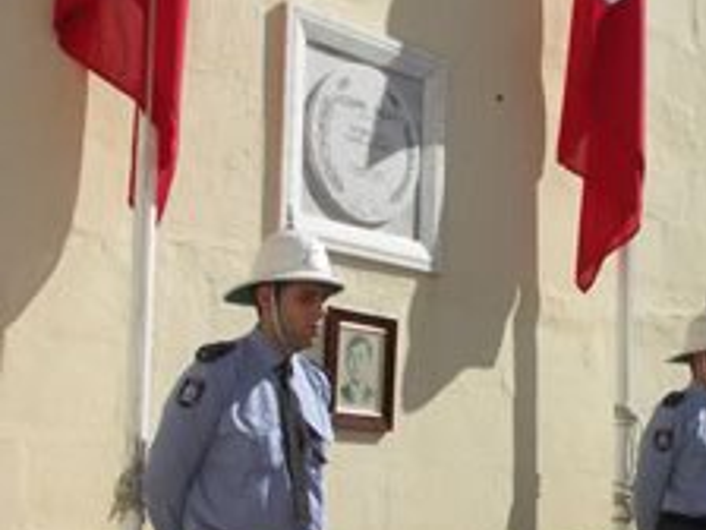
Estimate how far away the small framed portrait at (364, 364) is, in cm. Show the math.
Edges: (358, 311), (358, 433)
Real size ≈ 38.1 cm
Size in the image = 433 - 311 = 122 px
Focal length ≈ 1620 px
Depth = focal length * real size / size in the image = 1620 * 38.1 / 122 = 505.9 cm
